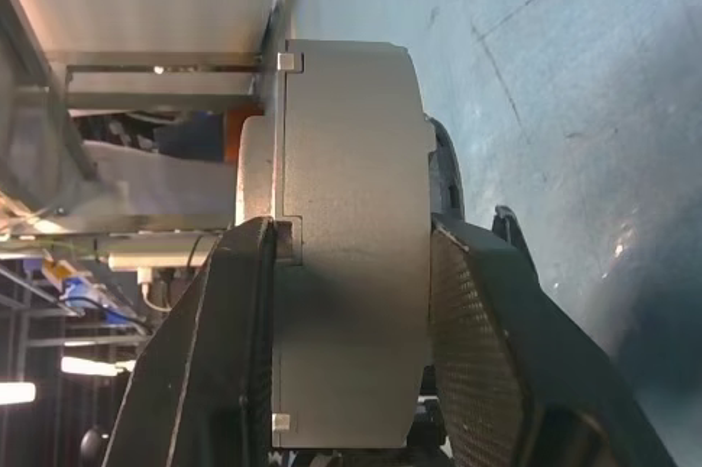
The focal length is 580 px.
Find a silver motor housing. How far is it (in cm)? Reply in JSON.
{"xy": [351, 240], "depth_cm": 9.0}
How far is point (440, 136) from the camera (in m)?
0.112
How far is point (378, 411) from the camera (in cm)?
9.6
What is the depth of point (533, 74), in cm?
21.1
